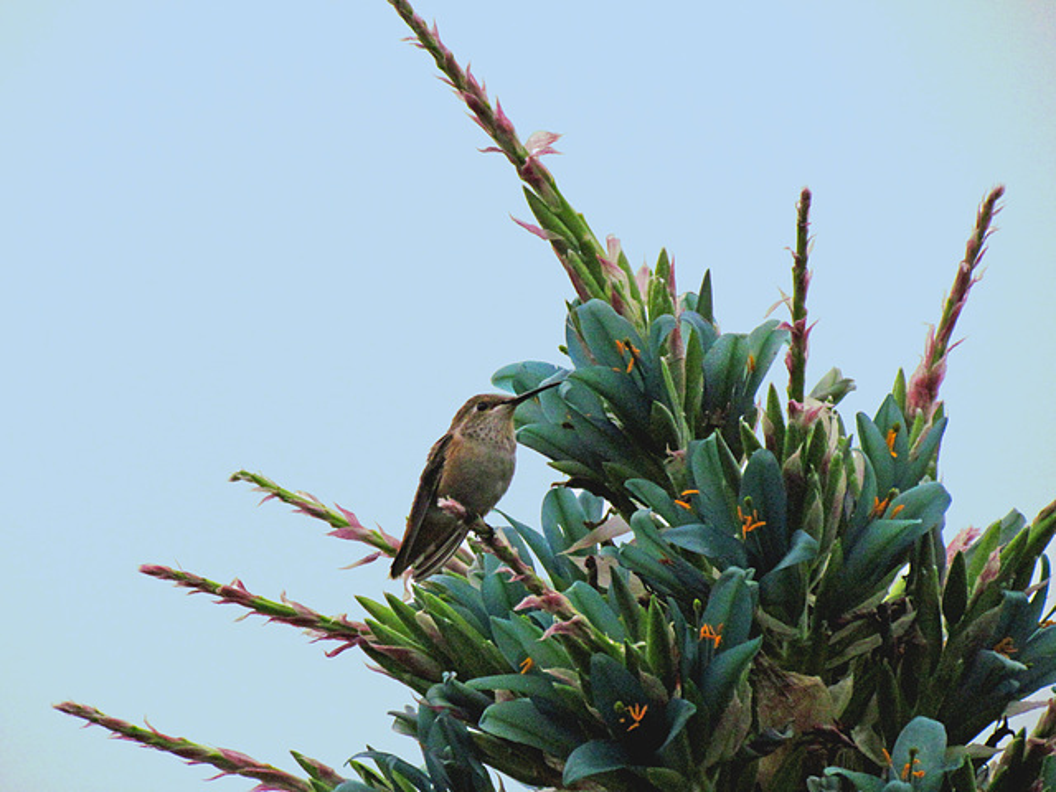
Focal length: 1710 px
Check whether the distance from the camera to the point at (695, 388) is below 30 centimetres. No
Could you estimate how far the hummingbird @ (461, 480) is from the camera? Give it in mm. Depth: 584 millimetres.
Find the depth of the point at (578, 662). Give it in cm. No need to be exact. 38 centimetres.
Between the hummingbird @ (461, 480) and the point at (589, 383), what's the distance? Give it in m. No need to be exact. Approximately 0.18 metres.
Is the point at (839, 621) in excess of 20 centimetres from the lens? Yes
